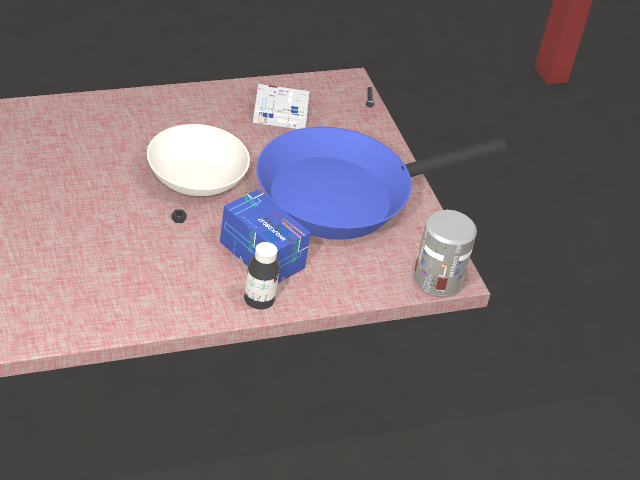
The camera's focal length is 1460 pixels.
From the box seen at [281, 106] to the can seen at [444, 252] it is 45 cm.
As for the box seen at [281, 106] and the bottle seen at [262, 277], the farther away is the box.
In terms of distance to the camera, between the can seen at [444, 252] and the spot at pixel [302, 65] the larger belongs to the spot at pixel [302, 65].
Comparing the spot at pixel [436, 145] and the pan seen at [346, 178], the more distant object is the spot at pixel [436, 145].
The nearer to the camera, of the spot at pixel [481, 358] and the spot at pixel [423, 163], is the spot at pixel [423, 163].
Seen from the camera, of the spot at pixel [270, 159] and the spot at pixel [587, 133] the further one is the spot at pixel [587, 133].
